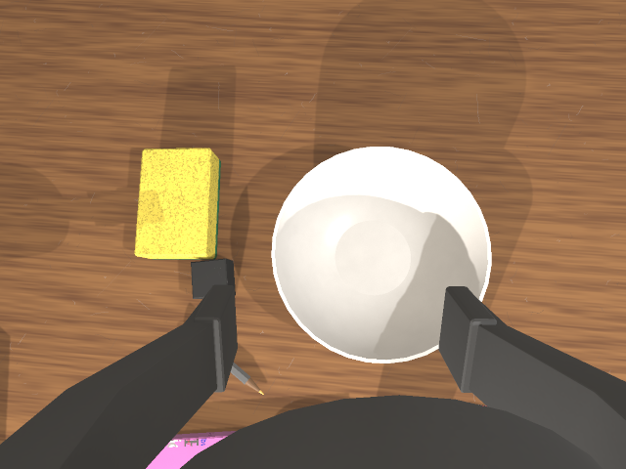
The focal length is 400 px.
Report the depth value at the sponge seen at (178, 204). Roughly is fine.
I'd estimate 39 cm.
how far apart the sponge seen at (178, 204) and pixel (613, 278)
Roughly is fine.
They're about 44 cm apart.
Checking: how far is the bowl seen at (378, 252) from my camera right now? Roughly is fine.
Maybe 41 cm.
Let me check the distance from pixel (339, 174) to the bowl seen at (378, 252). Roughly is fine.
That's roughly 9 cm.
